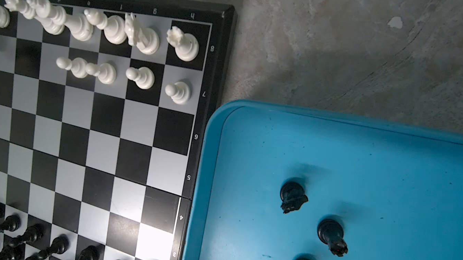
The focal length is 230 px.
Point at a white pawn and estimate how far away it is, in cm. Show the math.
Location: (141, 75)
Edge pixels: (131, 67), (152, 85)
Size in the image = √((152 − 131)² + (85 − 67)²) = 28 px
Actual size ≈ 2.2 cm
Depth = focal length × actual size / size in the image = 230 × 2.2 / 28 = 18.1 cm
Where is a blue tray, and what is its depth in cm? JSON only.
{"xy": [425, 194], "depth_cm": 15.9}
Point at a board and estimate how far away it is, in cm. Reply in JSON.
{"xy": [79, 151], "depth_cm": 21.4}
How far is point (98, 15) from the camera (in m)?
0.165
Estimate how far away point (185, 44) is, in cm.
16.5
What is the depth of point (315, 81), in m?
0.173
